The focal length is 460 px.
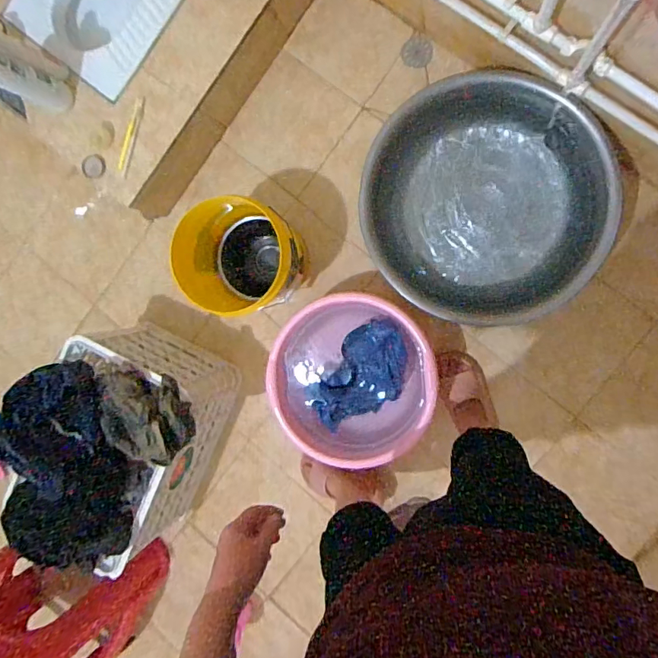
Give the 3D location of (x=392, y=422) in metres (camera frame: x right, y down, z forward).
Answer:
(0.162, 0.214, 1.150)

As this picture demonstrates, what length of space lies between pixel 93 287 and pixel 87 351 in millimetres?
367

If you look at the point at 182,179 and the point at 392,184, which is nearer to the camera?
the point at 392,184

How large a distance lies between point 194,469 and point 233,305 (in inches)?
19.41

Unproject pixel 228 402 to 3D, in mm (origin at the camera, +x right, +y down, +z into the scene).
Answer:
(-270, 189, 1375)

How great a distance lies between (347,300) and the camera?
1.109 meters

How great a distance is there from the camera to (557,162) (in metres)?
1.012

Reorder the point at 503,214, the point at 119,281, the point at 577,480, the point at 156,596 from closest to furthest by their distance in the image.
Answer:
the point at 503,214
the point at 577,480
the point at 119,281
the point at 156,596

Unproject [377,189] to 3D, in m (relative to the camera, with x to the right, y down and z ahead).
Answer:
(0.121, -0.335, 1.054)

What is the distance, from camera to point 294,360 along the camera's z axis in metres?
1.174

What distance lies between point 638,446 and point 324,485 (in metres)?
0.779

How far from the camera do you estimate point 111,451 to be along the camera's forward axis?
3.883 feet

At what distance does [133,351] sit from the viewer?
122.1 centimetres

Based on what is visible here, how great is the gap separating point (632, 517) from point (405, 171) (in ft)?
3.313

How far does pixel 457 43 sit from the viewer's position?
3.449 ft

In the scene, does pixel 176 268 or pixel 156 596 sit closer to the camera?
pixel 176 268

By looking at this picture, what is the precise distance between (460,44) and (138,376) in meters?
1.100

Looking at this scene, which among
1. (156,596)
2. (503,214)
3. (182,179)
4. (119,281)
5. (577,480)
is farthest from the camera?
(156,596)

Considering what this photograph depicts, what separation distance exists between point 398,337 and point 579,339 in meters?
0.459

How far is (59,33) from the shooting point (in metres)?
1.204

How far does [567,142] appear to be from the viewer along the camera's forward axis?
0.982 metres

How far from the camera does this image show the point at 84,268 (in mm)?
1426

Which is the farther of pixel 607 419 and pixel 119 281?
pixel 119 281
